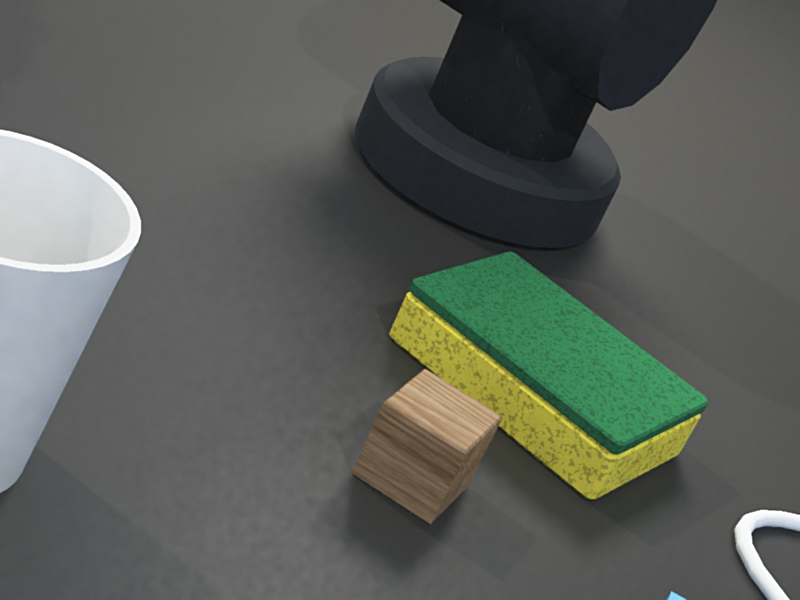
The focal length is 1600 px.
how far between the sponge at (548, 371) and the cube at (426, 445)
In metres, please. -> 0.087
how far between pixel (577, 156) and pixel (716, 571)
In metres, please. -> 0.262
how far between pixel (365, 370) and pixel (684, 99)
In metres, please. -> 0.483
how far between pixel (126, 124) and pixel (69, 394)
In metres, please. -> 0.211
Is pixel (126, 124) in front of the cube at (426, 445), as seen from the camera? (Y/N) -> N
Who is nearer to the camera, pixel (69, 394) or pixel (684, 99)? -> pixel (69, 394)
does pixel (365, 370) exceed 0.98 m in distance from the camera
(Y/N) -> N
